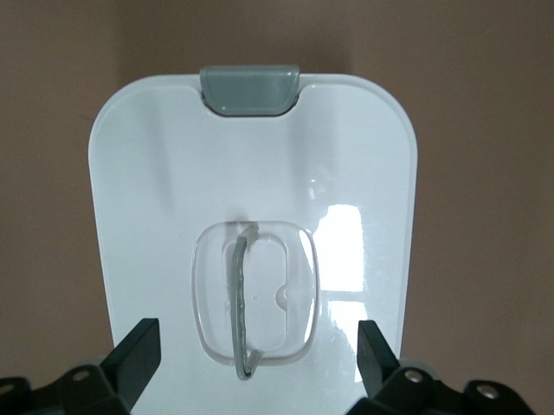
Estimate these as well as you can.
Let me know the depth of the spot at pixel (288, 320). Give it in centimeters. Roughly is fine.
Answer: The depth is 27 cm.
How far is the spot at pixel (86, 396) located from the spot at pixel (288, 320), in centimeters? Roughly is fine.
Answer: About 19 cm.
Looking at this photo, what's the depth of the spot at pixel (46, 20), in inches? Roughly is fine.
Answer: That's 14 in.
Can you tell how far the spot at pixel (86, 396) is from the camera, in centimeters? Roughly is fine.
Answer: Somewhere near 9 cm.
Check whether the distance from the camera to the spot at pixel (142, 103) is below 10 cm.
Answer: No.
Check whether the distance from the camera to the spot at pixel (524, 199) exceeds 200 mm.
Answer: Yes.
